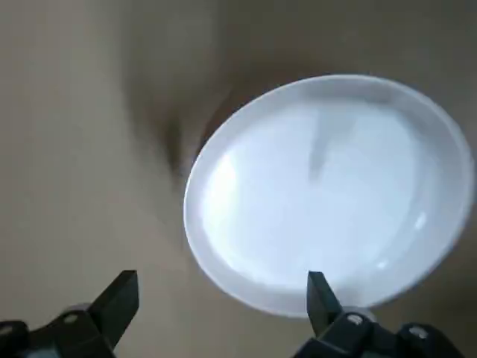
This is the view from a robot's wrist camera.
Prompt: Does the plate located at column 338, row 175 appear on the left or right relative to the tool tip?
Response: right

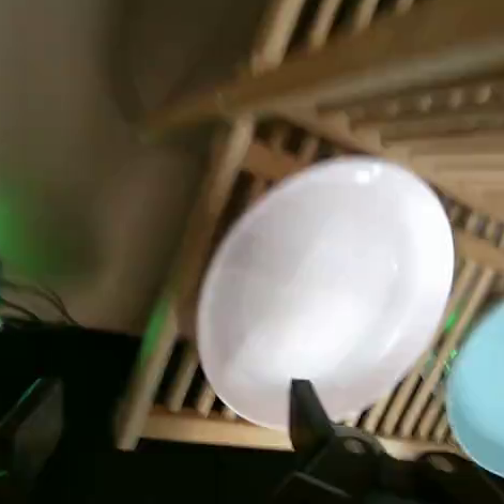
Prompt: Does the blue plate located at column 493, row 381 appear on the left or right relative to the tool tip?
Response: right

